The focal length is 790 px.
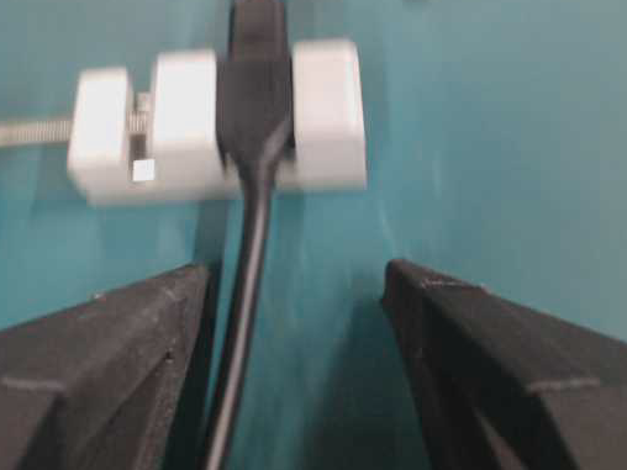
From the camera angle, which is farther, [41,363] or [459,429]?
[459,429]

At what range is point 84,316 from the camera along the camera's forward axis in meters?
0.10

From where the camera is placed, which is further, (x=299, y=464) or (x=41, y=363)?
(x=299, y=464)

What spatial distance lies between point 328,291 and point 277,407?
0.092 feet

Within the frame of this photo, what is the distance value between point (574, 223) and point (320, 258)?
0.188 ft

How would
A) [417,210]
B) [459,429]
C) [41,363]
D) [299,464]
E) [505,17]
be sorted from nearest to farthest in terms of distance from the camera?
[41,363]
[459,429]
[299,464]
[417,210]
[505,17]

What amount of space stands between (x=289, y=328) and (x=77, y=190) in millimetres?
64

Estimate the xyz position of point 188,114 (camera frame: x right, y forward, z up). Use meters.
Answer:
(-0.027, 0.167, 0.026)

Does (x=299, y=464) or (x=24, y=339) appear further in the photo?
(x=299, y=464)

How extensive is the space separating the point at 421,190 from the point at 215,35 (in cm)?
7.2

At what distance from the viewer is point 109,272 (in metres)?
0.18

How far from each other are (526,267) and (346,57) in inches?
2.37

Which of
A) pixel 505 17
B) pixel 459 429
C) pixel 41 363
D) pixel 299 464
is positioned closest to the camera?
pixel 41 363

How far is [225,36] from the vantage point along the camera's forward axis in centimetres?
20.8

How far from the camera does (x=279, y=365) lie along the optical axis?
0.545 feet

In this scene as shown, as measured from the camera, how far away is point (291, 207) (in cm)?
18.3

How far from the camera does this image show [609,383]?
0.08 meters

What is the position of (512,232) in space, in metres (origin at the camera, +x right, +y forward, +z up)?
(0.045, 0.177, 0.001)

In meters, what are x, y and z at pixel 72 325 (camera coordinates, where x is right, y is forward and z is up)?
(-0.031, 0.100, -0.012)

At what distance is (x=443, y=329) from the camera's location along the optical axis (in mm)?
117

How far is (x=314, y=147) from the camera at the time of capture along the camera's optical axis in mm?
161

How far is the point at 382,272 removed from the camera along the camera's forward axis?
0.572ft
